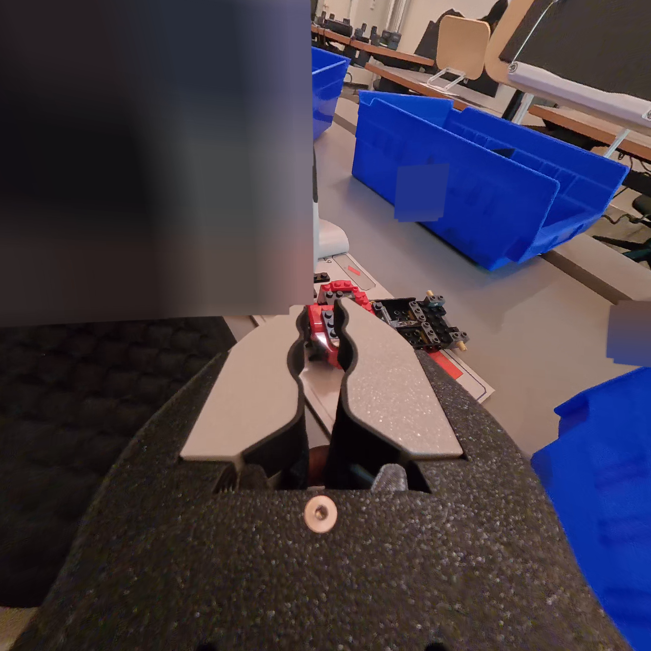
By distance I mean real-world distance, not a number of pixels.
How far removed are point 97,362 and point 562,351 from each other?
0.363 m

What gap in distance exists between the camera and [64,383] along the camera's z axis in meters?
0.135

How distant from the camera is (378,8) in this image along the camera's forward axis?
4.508m

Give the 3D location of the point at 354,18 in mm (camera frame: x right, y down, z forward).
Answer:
(469, -5030, 4474)

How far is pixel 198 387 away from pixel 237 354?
1.7cm

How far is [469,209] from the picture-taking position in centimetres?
30.3

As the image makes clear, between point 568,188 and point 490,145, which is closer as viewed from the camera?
point 568,188

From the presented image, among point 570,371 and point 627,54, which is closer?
point 570,371

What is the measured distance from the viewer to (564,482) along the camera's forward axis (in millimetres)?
140

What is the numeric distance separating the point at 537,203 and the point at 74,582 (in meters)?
0.346

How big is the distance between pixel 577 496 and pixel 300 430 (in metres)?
0.145

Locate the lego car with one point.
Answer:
(330, 330)

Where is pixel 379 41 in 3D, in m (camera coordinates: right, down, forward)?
(0.387, -2.048, 1.968)

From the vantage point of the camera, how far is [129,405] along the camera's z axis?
0.135m

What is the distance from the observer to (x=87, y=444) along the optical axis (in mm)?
121

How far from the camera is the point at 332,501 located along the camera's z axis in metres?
0.052

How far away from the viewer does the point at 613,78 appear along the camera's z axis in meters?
0.337

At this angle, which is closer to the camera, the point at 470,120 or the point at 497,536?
the point at 497,536
